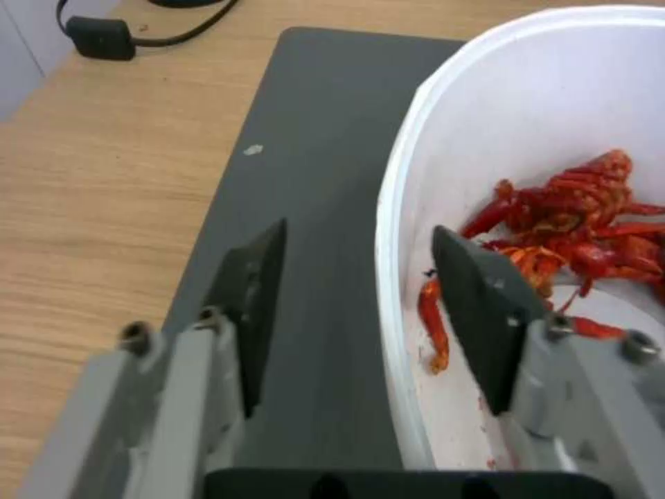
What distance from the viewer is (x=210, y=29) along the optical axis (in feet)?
1.183

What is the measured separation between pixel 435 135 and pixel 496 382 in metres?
0.083

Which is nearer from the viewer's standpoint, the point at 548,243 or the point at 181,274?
the point at 548,243

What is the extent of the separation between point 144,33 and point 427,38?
0.299m

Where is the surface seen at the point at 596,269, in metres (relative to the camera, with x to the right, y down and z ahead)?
(0.138, 0.008, 0.174)

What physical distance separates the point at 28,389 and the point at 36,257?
0.241ft

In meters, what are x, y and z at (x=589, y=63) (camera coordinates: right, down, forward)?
(0.128, -0.069, 0.166)

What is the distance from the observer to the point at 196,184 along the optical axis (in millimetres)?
243

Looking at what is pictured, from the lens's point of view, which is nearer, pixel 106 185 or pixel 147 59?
pixel 106 185

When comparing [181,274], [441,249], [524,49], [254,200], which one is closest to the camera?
[441,249]

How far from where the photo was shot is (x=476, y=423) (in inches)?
6.27

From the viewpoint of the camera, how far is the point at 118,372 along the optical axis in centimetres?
6.8

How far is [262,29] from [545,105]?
287 millimetres

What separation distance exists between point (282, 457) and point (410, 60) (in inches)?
11.00

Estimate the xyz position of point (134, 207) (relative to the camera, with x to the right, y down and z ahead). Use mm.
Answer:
(-138, -21, 232)

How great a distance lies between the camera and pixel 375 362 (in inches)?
6.92

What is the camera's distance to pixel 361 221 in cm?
22.2

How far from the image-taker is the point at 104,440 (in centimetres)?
6.1

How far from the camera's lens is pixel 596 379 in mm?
65

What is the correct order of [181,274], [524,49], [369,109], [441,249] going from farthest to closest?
1. [369,109]
2. [181,274]
3. [524,49]
4. [441,249]

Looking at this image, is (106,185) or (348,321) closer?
(348,321)

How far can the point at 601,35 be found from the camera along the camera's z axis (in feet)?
0.529

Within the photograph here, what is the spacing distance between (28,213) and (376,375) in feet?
0.822
